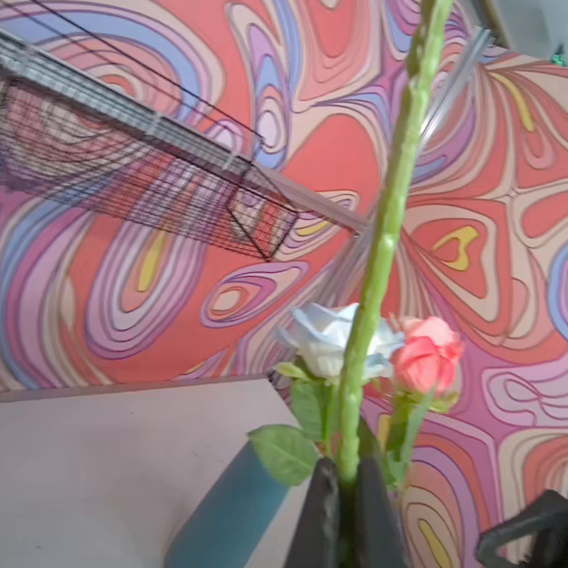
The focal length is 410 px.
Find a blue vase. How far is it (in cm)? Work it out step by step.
Position in the image: (211, 547)
Endpoints: (195, 508), (253, 549)
Size in pixels = sqrt((253 - 195)**2 + (549 - 508)**2) = 71 px
True size ~ 8.8 cm
Depth = focal length * true size / size in pixels = 410 * 8.8 / 71 = 50.8 cm
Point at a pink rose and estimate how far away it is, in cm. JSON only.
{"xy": [425, 360], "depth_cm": 30.7}
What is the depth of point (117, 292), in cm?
70.0
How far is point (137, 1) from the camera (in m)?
0.517
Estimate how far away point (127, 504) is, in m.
0.583
